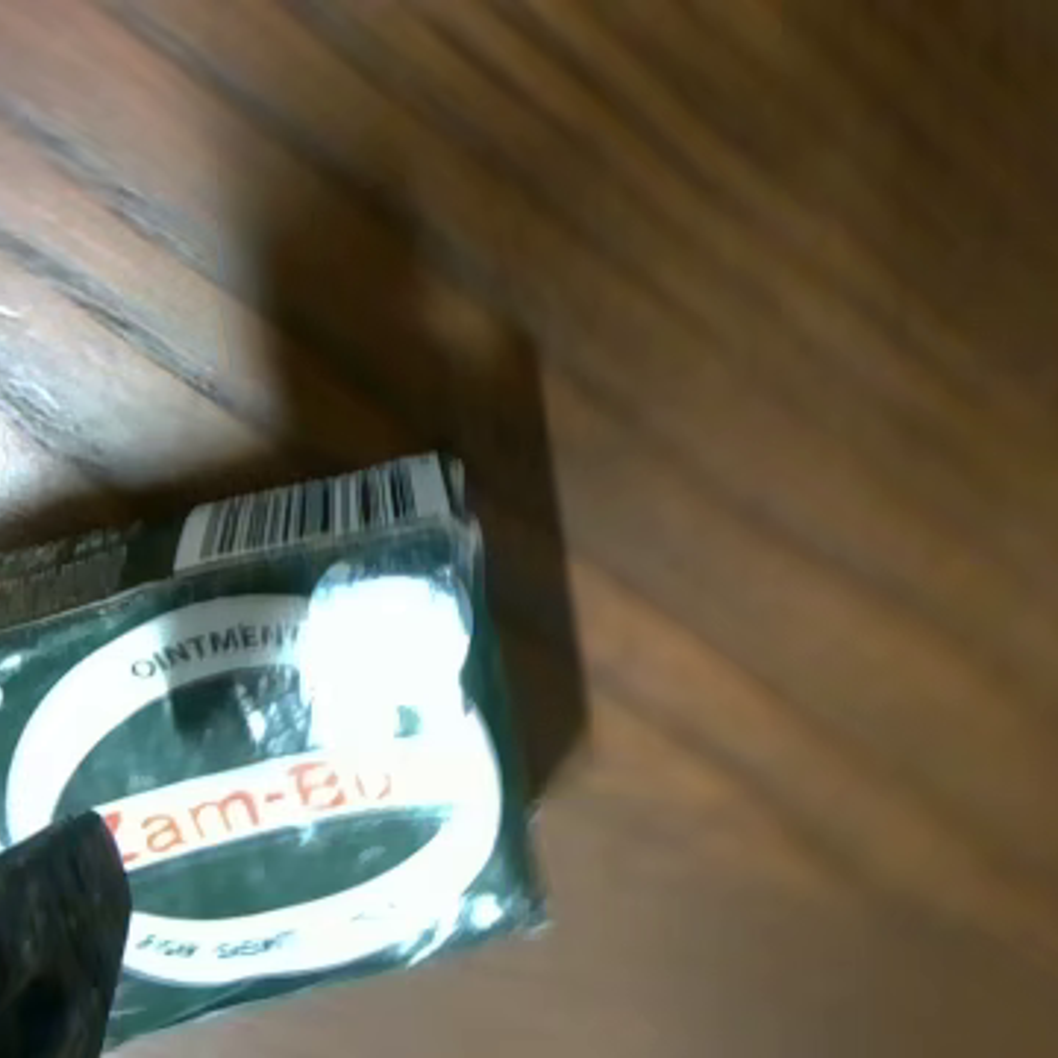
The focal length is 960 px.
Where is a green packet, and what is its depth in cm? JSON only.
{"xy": [213, 674], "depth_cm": 10.4}
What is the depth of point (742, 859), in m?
0.168
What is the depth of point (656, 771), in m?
0.155
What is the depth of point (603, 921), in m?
0.167
